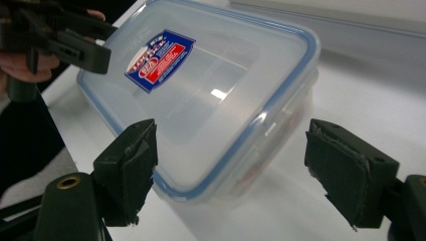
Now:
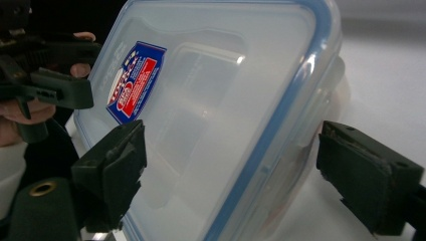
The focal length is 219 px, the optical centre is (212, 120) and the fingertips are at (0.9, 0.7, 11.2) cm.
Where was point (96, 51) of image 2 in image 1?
[109, 30]
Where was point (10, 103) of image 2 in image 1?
[16, 56]
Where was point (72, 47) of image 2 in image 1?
[86, 21]
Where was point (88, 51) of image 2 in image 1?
[99, 28]
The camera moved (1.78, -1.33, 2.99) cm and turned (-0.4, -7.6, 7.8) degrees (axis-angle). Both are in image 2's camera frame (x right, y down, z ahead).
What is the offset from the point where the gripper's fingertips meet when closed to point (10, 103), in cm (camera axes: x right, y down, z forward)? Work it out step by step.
Same point in image 1: (16, 56)
Lens distortion: small
Corrected for the turn = (16, 56) rotated by (0.4, 7.6, -7.8) degrees = (57, 84)
Disparity in x = 57 − 10 = 47 px
Pixels from centre = 57 − 212 = -155 px
Depth = (focal length × move right − pixels from centre × move ahead) / disparity = (219 × 1.78 − (-155) × 2.99) / 47 = (389.82 − (-463.45)) / 47 = 853.27 / 47 = 18.2 cm
Right of the camera ≈ -17.0 cm
Down from the camera ≈ -1.4 cm
Offset = (right, down, depth) − fingertips = (-17.0, -1.4, 18.2) − (0.9, 0.7, 11.2) = (-17.9, -2.1, 7.0) cm
Is that point where the fingertips would close? no
